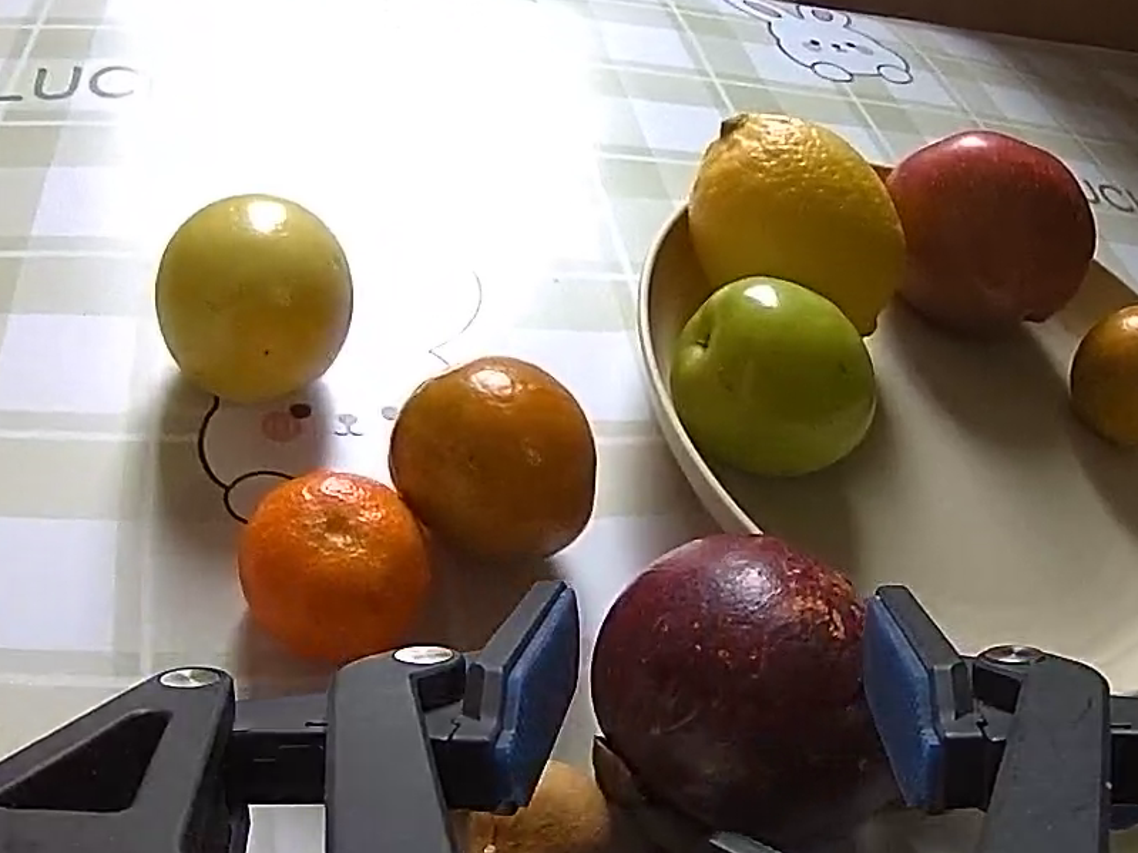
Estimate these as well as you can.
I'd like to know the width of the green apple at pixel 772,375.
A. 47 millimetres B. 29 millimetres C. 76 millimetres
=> A
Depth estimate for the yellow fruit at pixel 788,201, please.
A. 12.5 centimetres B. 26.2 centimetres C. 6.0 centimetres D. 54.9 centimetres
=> B
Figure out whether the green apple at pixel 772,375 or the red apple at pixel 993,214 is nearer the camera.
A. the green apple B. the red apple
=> A
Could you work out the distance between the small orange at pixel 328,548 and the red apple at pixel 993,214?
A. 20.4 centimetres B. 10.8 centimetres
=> A
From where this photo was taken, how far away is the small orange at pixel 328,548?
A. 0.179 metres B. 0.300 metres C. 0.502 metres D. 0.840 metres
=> A
